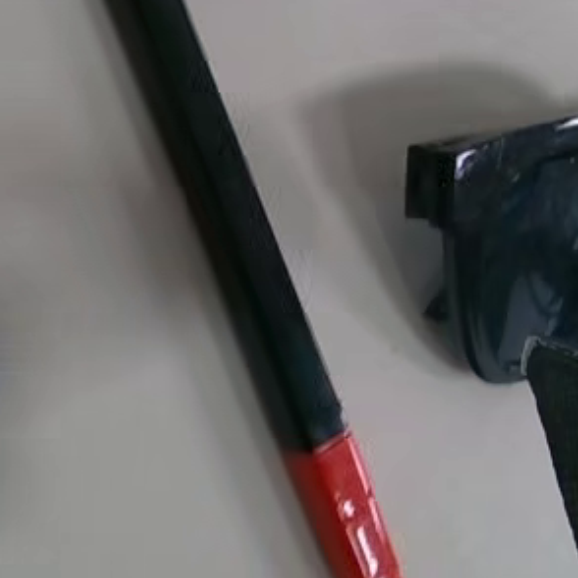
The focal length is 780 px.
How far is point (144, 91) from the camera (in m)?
0.125
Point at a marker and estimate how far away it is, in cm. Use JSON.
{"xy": [215, 211], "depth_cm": 12.8}
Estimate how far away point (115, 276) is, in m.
0.122
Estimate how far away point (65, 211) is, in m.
0.119
